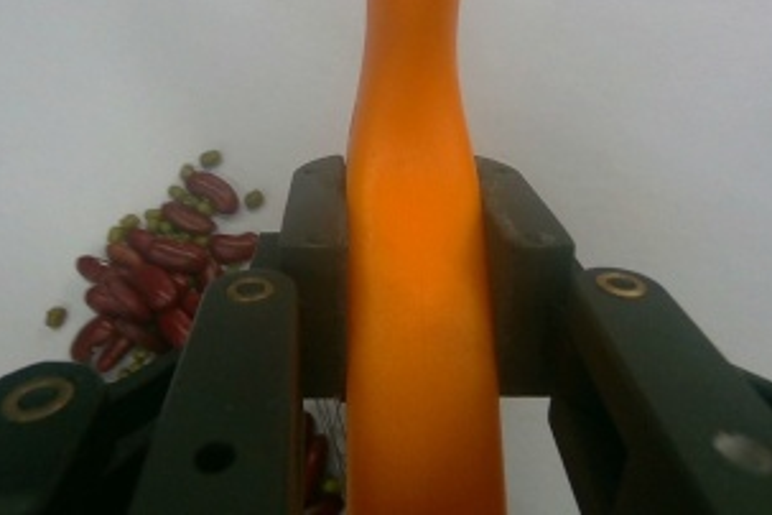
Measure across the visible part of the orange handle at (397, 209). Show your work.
True size ≈ 2.0 cm
Edges: (350, 209), (480, 209)
Size in pixels = 480 - 350 = 130 px
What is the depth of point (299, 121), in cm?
17.0
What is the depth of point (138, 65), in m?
0.173
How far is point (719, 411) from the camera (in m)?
0.051
